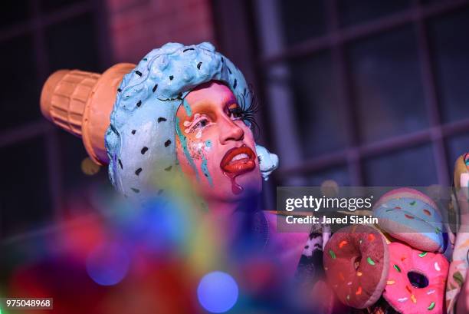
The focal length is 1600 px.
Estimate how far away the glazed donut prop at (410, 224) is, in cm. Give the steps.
Edge pixels: (374, 204), (447, 239)
Physical size ≈ 11.9 cm
Size in pixels = sqrt((447 - 374)^2 + (239 - 204)^2) = 81 px
Distance from the camera = focal length * physical size / size in pixels = 1600 * 11.9 / 81 = 235.1 cm
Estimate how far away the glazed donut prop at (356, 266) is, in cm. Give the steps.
Edge pixels: (357, 224), (357, 309)
Physical size ≈ 12.3 cm
Size in pixels = 309 - 224 = 85 px
Distance from the camera = focal length * physical size / size in pixels = 1600 * 12.3 / 85 = 231.5 cm
